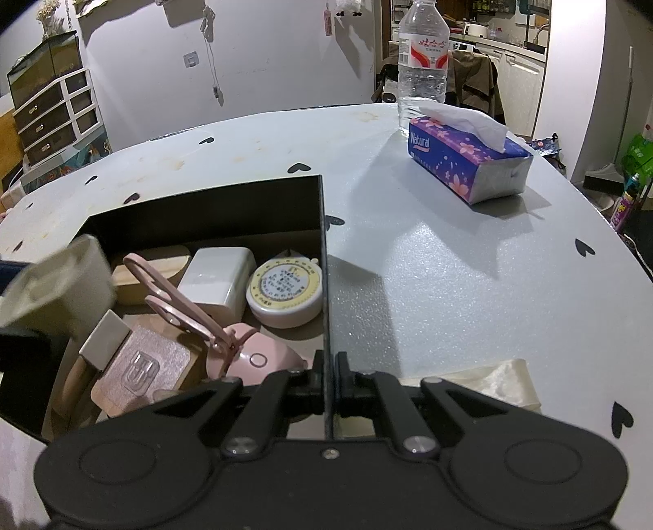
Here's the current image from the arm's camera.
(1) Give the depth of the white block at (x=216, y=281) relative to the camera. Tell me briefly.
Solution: 18.0cm, roughly.
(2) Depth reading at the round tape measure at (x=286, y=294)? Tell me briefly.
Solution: I'd say 18.3cm.
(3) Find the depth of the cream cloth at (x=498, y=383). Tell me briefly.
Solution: Depth: 14.5cm.
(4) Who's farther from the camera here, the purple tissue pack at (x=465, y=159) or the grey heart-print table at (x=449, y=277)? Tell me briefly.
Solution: It's the purple tissue pack.
